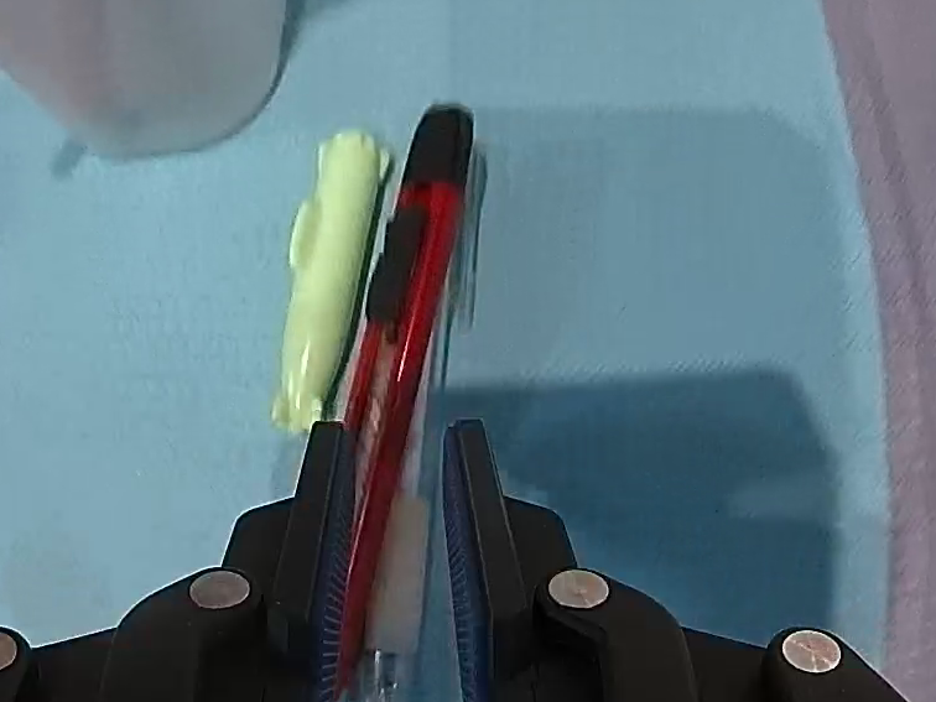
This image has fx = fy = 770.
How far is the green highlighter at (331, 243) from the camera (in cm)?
16.9
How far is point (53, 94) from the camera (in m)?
0.168
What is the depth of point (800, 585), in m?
0.125
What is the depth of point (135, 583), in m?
0.148
